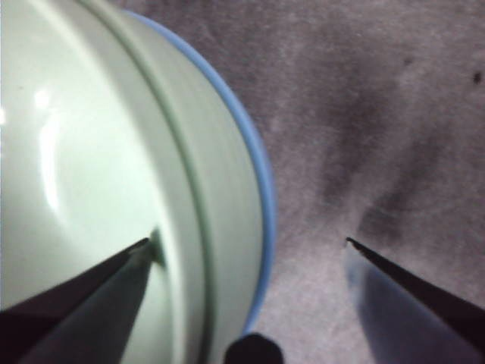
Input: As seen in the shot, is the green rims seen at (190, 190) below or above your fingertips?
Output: above
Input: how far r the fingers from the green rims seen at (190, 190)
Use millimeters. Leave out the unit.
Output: 68
